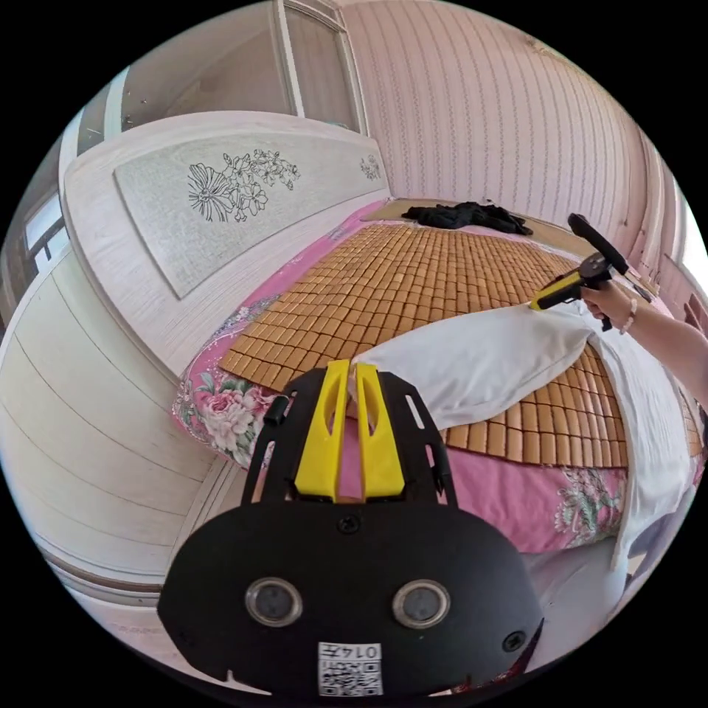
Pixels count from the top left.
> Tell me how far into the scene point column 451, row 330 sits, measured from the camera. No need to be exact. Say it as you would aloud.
Thirty-two centimetres.
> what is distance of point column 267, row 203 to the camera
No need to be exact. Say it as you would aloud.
Forty-seven centimetres.
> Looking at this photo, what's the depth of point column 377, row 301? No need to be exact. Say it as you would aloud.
Forty-two centimetres.
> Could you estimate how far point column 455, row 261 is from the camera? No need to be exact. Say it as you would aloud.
Fifty-three centimetres.
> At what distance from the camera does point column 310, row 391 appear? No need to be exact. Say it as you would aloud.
Ten centimetres.
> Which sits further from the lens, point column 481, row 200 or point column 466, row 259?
Point column 481, row 200.
